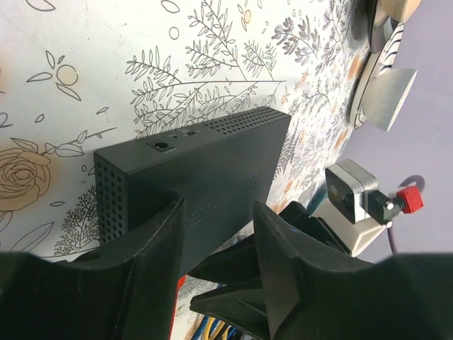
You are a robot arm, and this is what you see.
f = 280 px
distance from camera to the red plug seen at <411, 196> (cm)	21
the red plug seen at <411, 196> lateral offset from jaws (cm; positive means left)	-15
